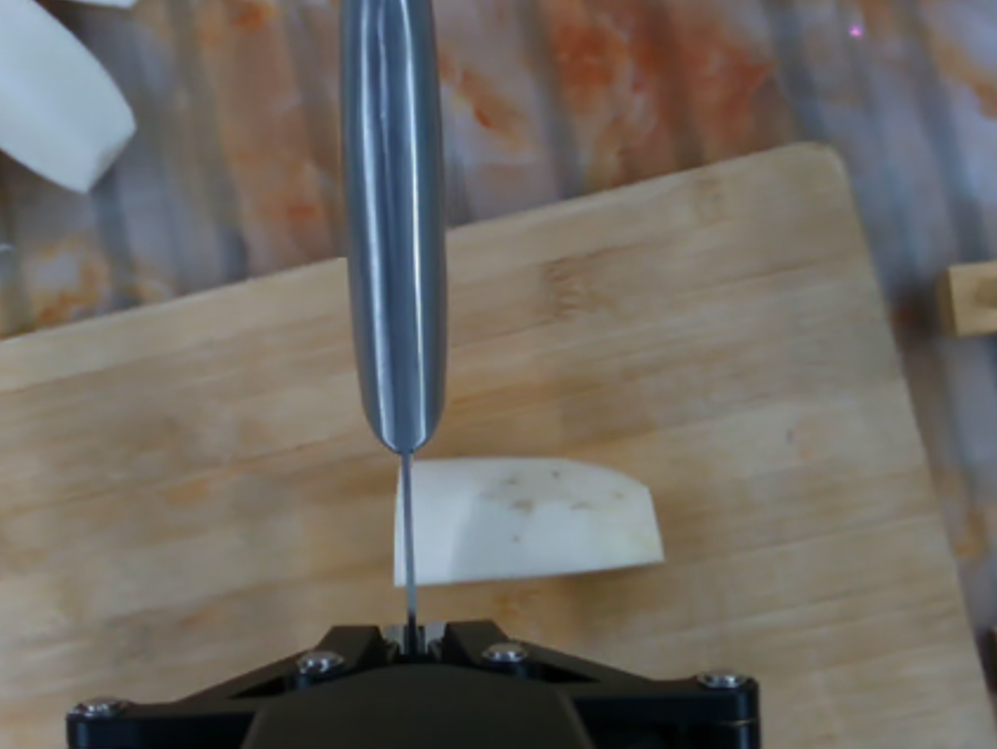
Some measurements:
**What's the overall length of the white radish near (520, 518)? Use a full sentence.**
Based on the photo, the length of the white radish near (520, 518) is estimated at 73 mm.

